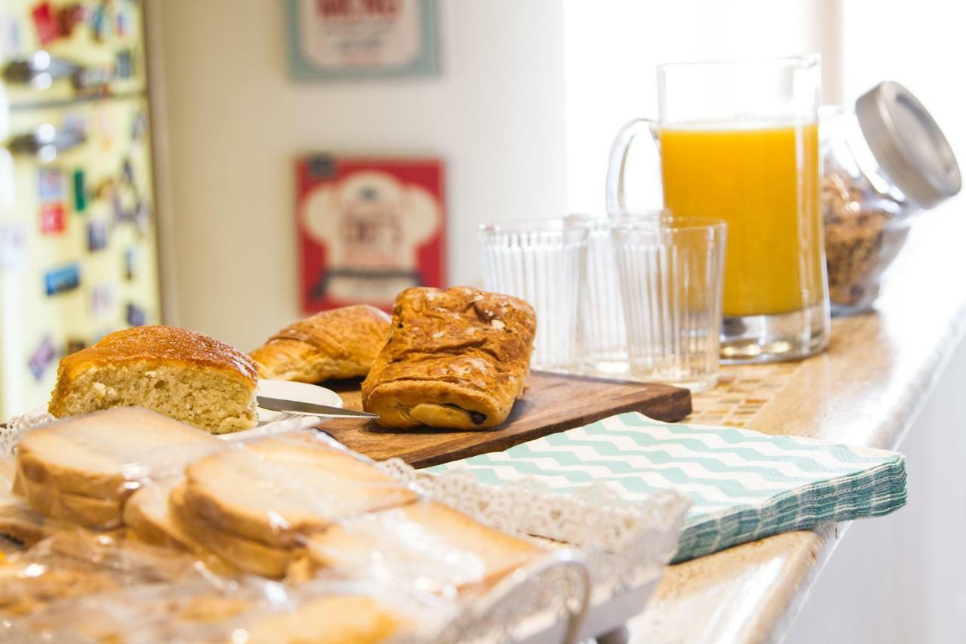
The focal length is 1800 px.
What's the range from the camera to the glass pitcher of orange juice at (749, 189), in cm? Around 112.1 centimetres.
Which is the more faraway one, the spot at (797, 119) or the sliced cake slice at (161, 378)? The spot at (797, 119), I'd say.
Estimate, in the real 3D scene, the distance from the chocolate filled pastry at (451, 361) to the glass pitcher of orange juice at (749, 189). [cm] 27.0 centimetres
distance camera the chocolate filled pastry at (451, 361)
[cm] 95.1 centimetres from the camera.
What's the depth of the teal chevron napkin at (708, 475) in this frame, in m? Depth: 0.828 metres.
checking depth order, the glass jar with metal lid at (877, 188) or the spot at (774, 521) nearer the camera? The spot at (774, 521) is closest.
